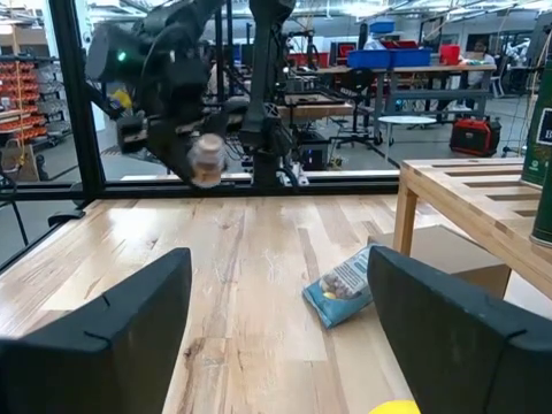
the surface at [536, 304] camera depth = 0.435 m.
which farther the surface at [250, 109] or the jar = The surface at [250, 109].
